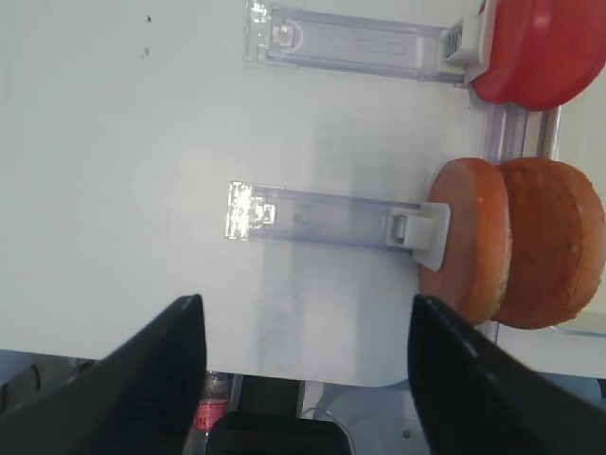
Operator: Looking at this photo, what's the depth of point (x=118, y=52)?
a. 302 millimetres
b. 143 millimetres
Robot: a. 302 millimetres
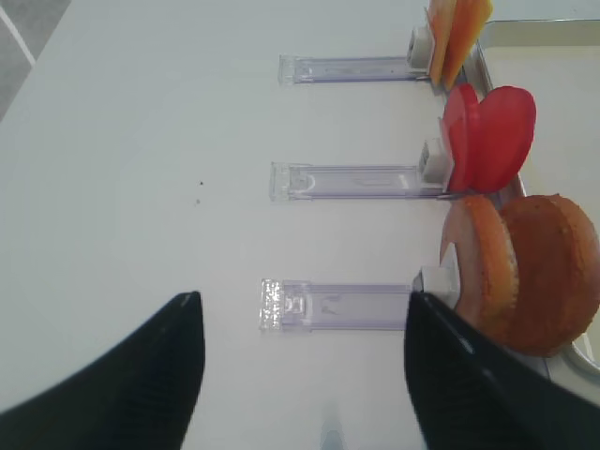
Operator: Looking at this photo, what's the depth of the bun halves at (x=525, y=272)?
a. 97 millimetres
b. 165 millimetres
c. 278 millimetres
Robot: c. 278 millimetres
